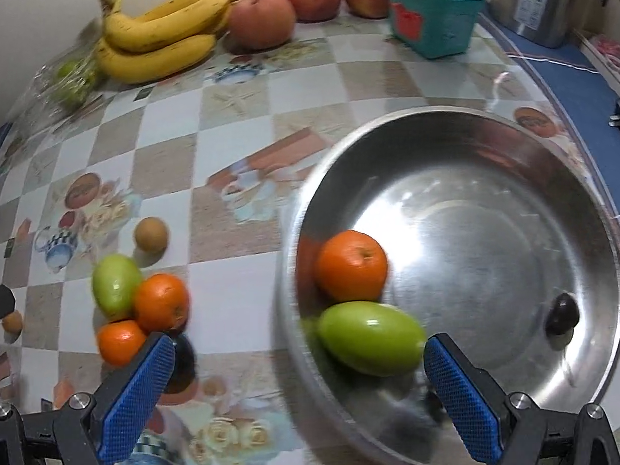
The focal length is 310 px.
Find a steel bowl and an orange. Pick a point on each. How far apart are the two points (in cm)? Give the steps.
Steel bowl: pixel (484, 223), depth ≈ 18.6 cm
Orange: pixel (350, 264), depth ≈ 15.5 cm
Difference across the image ≈ 10.6 cm
Depth difference = 18.6 - 15.5 = 3.1 cm
Straight-line distance = √(difference across the image² + depth difference²) = √(10.6² + 3.1²) = 11.0 cm
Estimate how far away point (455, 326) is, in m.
0.166
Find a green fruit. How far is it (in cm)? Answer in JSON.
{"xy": [372, 338], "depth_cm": 14.0}
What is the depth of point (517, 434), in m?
0.051
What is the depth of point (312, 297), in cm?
16.8
